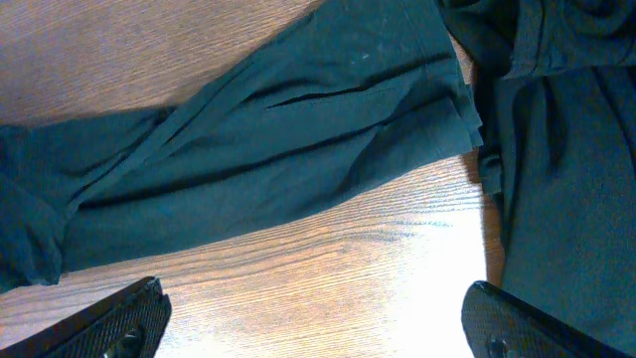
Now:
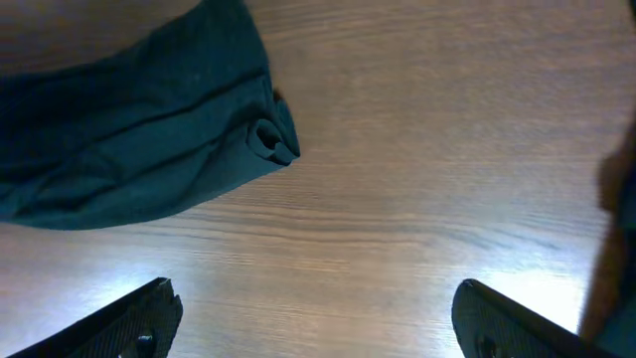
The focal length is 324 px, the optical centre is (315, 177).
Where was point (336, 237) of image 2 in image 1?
[264, 266]
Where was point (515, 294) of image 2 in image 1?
[429, 275]
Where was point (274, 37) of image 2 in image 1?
[163, 99]
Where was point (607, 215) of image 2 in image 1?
[477, 187]
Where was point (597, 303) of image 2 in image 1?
[493, 263]
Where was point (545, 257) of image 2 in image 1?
[442, 235]
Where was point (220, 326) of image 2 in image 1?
out of view
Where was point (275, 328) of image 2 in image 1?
out of view
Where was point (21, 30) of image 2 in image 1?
out of view
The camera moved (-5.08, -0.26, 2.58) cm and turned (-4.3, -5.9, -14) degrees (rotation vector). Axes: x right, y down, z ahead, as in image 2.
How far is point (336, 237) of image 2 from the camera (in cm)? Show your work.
Same point in image 1: (264, 266)
Lens distortion: small
Corrected for the turn = (264, 266) rotated by (4.3, 5.9, 14) degrees = (282, 229)
Disparity in x = 282 - 336 = -54 px
Pixels from centre = 282 - 315 = -33 px
Depth = (focal length · move right - pixels from centre · move ahead) / disparity = (324 · (-5.08) - (-33) · 2.58) / (-54) = (-1645.92 - (-85.14)) / (-54) = -1560.78 / (-54) = 28.9 cm
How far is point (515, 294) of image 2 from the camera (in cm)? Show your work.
Same point in image 1: (429, 275)
Lens distortion: small
Corrected for the turn = (429, 275) rotated by (4.3, 5.9, 14) degrees = (439, 281)
Disparity in x = 439 - 515 = -76 px
Pixels from centre = 439 - 315 = 124 px
Depth = (focal length · move right - pixels from centre · move ahead) / disparity = (324 · (-5.08) - 124 · 2.58) / (-76) = (-1645.92 - 319.92) / (-76) = -1965.84 / (-76) = 25.9 cm
